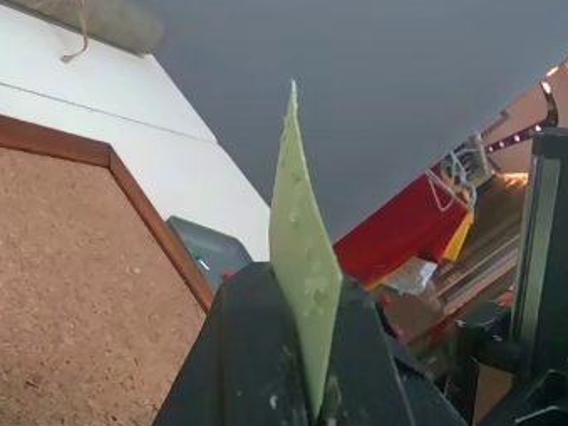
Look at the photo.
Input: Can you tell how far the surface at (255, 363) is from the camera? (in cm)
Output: 6.6
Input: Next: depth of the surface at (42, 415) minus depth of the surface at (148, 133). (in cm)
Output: -29.2
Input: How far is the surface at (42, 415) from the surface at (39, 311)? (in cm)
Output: 4.2
